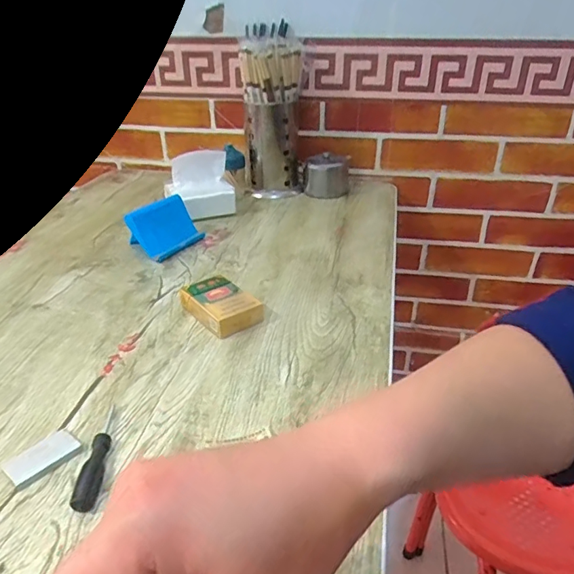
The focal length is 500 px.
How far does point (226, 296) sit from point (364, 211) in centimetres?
36.6

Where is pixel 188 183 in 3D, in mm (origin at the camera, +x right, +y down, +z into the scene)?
(-156, -164, 793)

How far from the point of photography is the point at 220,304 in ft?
1.73

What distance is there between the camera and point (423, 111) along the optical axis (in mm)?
876

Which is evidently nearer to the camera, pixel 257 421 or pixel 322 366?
pixel 257 421

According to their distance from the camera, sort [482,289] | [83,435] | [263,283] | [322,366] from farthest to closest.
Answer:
[482,289] → [263,283] → [322,366] → [83,435]

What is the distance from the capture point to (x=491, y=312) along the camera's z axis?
1.12 m

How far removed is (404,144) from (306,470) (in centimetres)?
81.8

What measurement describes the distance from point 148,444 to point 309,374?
0.505ft

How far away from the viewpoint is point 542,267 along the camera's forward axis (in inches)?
40.88

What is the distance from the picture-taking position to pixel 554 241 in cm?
100.4

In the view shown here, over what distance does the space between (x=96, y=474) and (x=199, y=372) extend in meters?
0.13

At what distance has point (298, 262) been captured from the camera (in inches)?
26.15

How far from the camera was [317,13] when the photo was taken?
0.93 metres

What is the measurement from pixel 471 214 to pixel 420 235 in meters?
0.11

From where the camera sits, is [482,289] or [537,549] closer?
[537,549]

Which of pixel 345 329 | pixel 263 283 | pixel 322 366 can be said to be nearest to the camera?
pixel 322 366

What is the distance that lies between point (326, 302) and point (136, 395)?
235 mm

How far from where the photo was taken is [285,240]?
2.401 ft

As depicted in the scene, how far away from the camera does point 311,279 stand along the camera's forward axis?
0.62 m

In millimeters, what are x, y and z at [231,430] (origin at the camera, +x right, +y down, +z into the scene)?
(-45, 116, 404)

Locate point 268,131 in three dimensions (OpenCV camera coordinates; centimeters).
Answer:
(-3.2, -26.8, 86.0)
